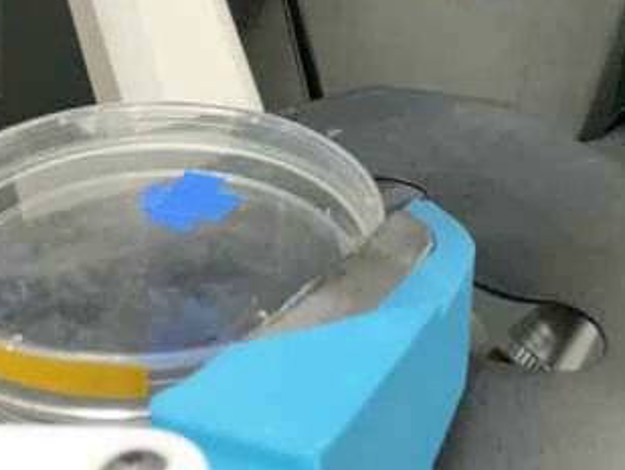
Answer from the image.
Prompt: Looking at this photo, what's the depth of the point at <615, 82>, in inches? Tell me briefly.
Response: The point at <615, 82> lies at roughly 36 inches from the camera.

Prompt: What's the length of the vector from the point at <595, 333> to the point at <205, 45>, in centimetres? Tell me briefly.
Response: The 3D distance between the point at <595, 333> and the point at <205, 45> comes to 16 centimetres.

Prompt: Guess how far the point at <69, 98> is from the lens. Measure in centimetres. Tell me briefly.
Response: The range from the camera to the point at <69, 98> is 84 centimetres.

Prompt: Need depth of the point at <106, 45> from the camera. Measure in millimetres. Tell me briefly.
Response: Measured from the camera, the point at <106, 45> is 279 millimetres away.

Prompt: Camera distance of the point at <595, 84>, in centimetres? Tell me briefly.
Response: From where the picture was taken, the point at <595, 84> is about 92 centimetres away.

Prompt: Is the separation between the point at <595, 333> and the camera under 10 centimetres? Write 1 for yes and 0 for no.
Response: 0

